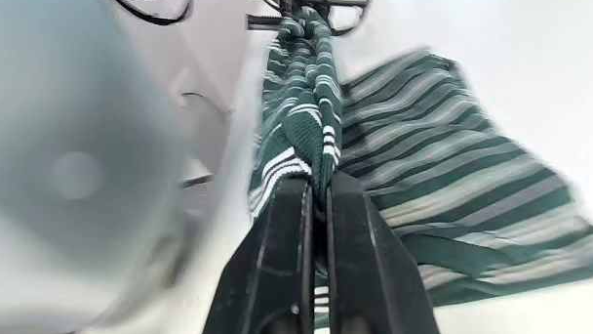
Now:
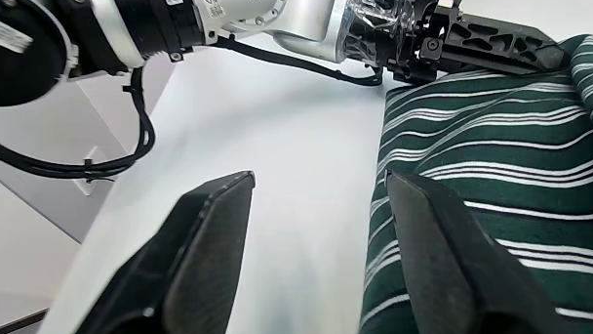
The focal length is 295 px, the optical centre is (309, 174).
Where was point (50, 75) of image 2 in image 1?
moved
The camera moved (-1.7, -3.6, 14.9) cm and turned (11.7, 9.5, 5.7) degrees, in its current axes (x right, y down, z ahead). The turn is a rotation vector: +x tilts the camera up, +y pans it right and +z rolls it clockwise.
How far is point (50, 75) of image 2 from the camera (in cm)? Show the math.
Same point in image 1: it moved, so can't triangulate
Depth: about 16.4 cm
